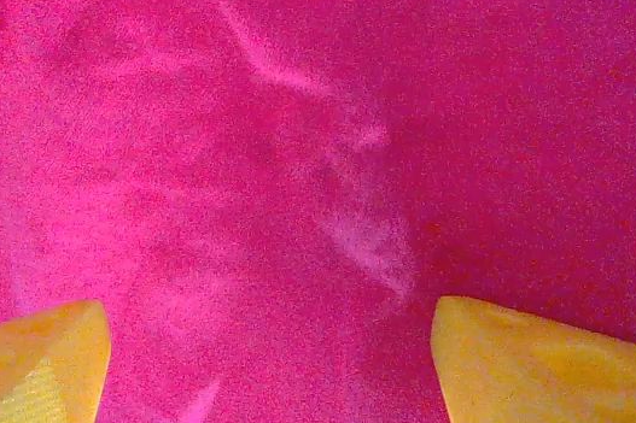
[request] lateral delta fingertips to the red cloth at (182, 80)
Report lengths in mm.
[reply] Left by 19 mm.
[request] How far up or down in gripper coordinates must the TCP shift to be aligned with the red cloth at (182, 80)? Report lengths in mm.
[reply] Up by 38 mm.
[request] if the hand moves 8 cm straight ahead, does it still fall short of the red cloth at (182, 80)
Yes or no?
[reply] No.
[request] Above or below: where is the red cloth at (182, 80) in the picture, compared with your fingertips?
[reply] Above.
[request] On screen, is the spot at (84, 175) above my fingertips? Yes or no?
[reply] Yes.
